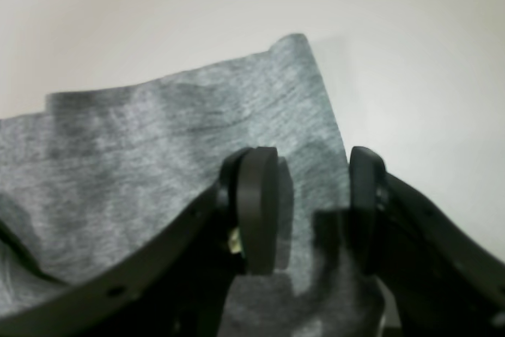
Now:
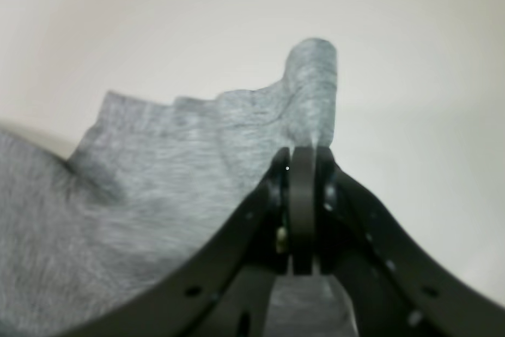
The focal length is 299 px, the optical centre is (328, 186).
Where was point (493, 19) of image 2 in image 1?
out of view
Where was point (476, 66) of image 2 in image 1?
out of view
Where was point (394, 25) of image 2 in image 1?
out of view
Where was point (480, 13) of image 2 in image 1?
out of view
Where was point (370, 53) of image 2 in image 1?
out of view
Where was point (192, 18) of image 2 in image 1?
out of view
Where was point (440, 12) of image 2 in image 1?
out of view
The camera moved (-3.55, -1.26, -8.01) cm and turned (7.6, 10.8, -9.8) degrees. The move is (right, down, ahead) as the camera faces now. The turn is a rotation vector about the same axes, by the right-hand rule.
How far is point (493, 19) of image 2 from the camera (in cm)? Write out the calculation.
In image 1: out of view, so can't triangulate
Estimated depth ~ 21.8 cm
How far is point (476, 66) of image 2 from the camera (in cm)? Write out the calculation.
In image 1: out of view, so can't triangulate
Estimated depth ~ 21.4 cm
